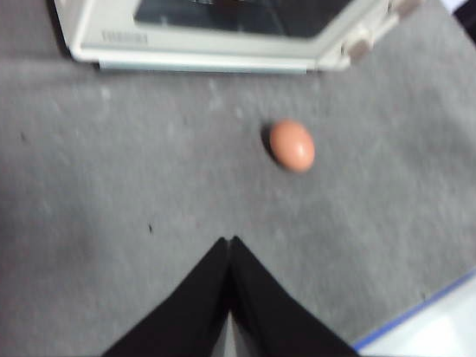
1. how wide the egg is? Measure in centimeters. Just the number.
5.0
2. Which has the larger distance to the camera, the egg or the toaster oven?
egg
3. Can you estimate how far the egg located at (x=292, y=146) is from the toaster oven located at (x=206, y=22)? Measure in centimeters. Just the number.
15.6
